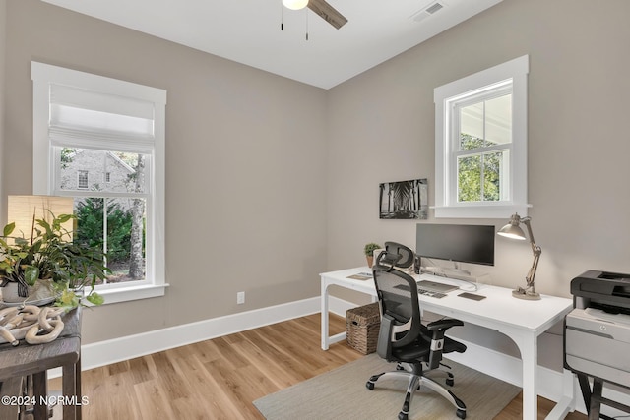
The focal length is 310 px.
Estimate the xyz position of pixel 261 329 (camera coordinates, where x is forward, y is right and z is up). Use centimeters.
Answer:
(345, -59, -130)

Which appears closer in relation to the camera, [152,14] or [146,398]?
[146,398]

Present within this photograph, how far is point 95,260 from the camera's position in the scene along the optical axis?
5.10 feet

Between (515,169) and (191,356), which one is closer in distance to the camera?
(515,169)

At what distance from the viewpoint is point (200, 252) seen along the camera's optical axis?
10.4 ft

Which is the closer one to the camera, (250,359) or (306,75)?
(250,359)

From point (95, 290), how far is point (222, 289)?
3.63 feet

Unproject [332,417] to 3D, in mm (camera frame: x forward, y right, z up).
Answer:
(1983, 109, -1310)

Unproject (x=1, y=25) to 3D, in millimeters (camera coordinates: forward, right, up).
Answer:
(2219, -2212, 1305)

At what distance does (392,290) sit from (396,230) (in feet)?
4.18

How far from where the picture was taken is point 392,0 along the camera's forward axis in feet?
7.88

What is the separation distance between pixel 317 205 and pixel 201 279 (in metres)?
1.66

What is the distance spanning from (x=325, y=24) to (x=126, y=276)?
9.35 feet

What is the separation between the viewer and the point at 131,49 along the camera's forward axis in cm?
279

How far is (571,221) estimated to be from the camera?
210 centimetres

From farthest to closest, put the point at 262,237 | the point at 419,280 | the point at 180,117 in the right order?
the point at 262,237
the point at 180,117
the point at 419,280

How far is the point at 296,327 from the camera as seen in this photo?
138 inches

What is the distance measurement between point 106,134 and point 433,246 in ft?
9.64

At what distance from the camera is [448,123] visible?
9.29 ft

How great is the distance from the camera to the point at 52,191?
8.11 ft

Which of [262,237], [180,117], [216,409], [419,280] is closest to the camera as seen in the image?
[216,409]

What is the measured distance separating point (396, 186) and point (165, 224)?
2.28m

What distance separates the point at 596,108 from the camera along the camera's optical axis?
6.59 feet
